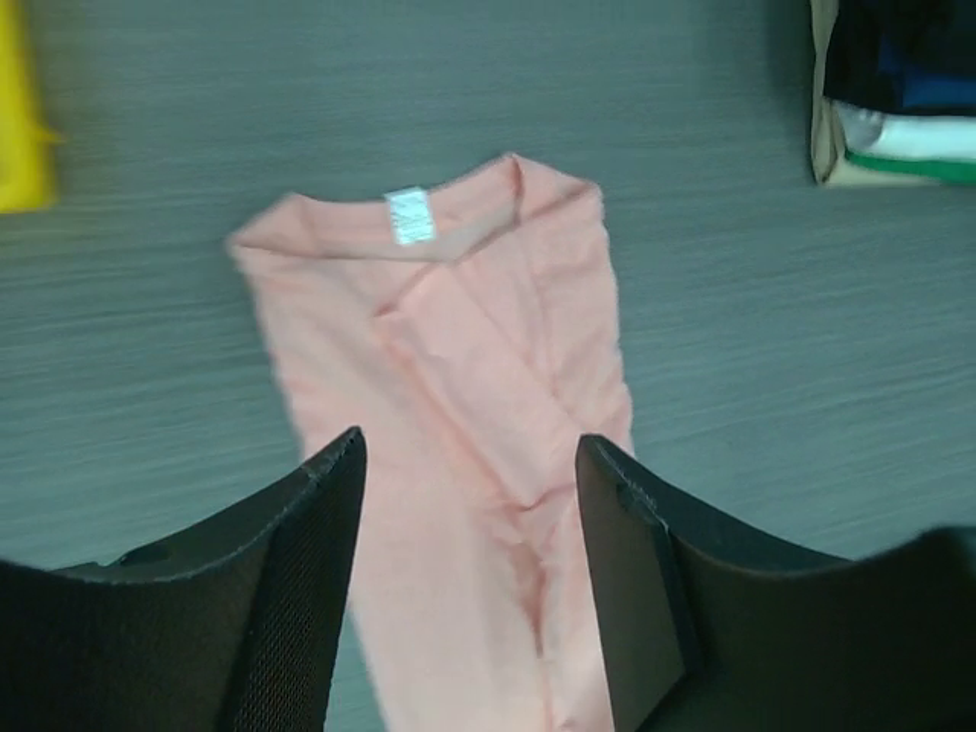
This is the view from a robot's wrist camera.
Operator: On screen, relative to the pink fabric at pixel x=465, y=343, is the white label at pixel x=412, y=220 up or down? Return JSON.
Robot: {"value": "up"}
Operator: Quick check: is the pink fabric at pixel x=465, y=343 to the left of the end effector? Return JSON.
Robot: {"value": true}
Operator: Without moving the gripper, would the white label at pixel x=412, y=220 need to be moved left to get in line with it? Return JSON.
Robot: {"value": false}
